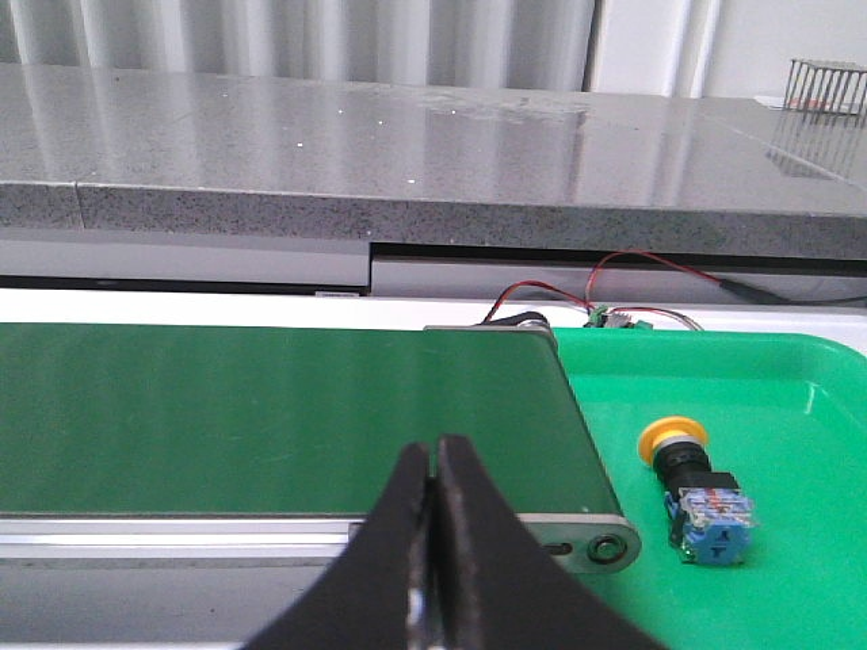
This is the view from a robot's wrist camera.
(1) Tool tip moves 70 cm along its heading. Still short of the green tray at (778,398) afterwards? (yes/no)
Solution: No
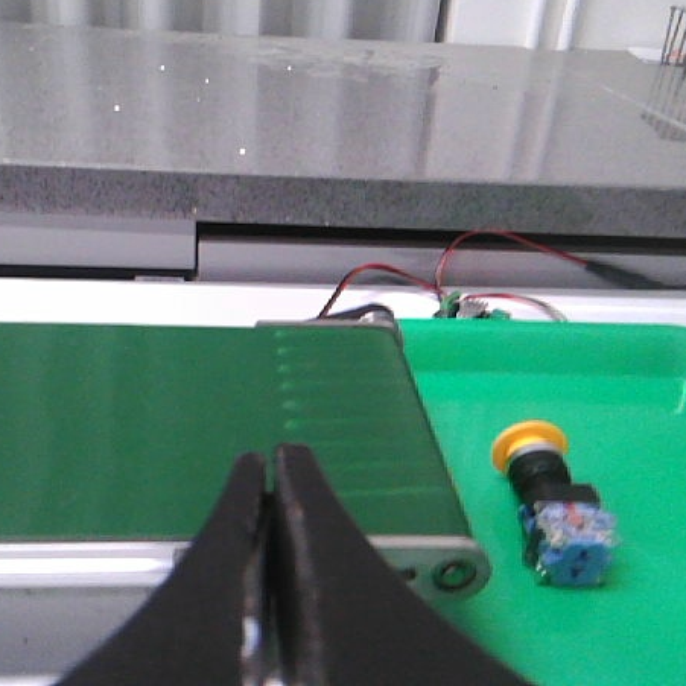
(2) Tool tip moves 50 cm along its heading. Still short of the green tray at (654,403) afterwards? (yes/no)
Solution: No
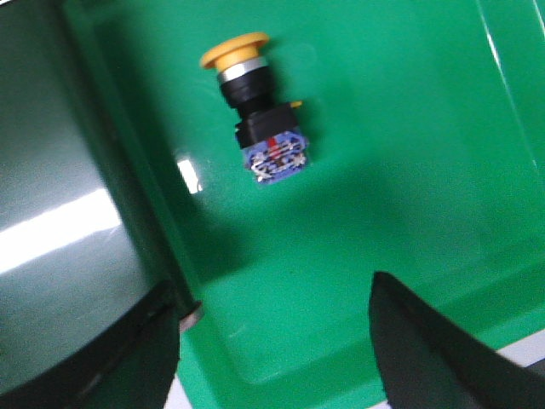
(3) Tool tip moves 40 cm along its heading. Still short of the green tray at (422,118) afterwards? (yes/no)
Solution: No
